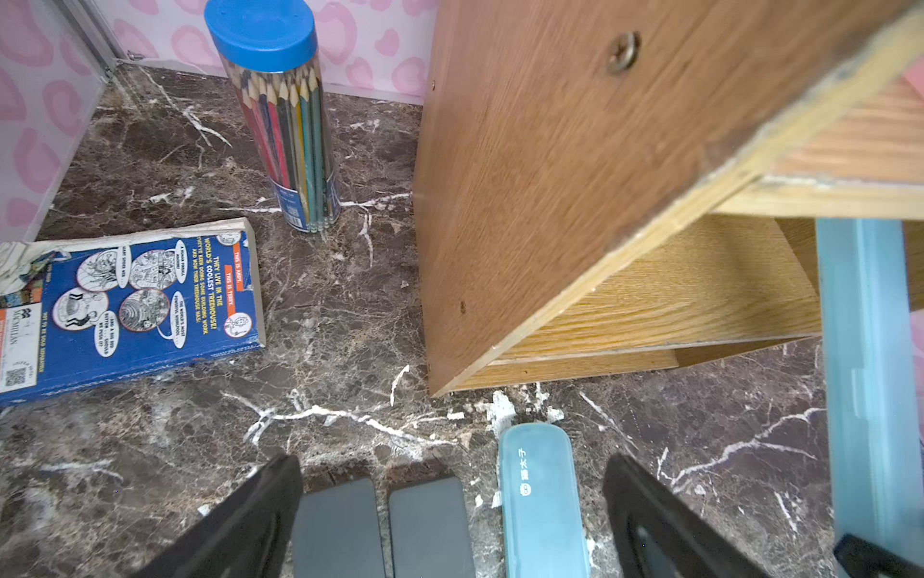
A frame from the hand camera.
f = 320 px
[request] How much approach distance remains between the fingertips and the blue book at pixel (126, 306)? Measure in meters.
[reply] ~0.192m
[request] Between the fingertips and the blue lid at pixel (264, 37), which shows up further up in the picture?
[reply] the blue lid at pixel (264, 37)
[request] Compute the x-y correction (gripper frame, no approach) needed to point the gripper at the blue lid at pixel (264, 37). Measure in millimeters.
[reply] 122mm left, then 130mm up
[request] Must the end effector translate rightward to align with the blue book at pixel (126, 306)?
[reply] no
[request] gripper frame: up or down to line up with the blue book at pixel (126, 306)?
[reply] down
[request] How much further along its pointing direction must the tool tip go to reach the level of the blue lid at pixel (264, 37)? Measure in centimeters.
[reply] ~19.7cm
